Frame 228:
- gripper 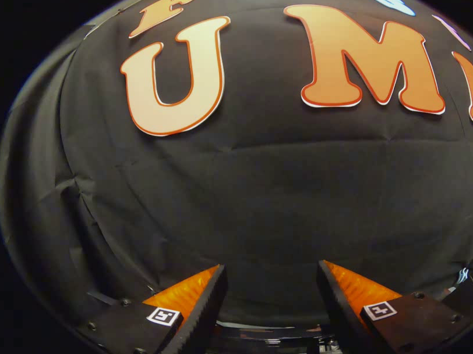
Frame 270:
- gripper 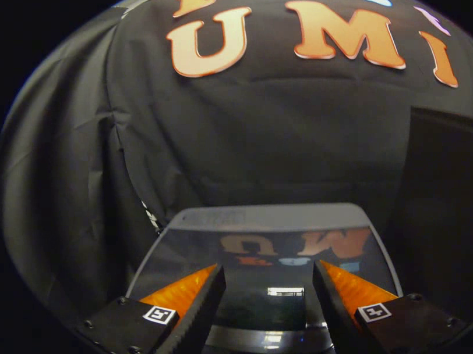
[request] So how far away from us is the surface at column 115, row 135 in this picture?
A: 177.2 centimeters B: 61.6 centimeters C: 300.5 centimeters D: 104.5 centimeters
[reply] B: 61.6 centimeters
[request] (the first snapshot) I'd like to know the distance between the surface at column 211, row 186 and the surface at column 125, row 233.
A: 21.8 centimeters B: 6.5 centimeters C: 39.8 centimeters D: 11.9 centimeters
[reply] C: 39.8 centimeters
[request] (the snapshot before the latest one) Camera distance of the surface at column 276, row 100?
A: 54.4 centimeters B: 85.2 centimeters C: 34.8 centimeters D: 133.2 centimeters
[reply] C: 34.8 centimeters
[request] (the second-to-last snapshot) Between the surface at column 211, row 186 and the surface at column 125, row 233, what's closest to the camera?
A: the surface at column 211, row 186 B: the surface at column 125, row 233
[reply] A: the surface at column 211, row 186
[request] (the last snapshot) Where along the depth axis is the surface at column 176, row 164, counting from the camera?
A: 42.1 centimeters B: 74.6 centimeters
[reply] B: 74.6 centimeters
